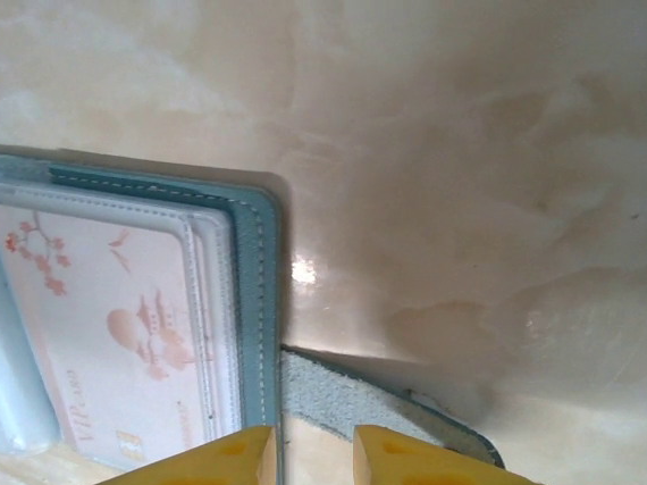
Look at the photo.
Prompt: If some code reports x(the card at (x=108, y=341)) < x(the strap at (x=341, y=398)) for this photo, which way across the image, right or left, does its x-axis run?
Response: right

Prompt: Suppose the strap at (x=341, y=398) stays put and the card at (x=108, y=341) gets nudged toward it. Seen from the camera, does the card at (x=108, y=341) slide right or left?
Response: right

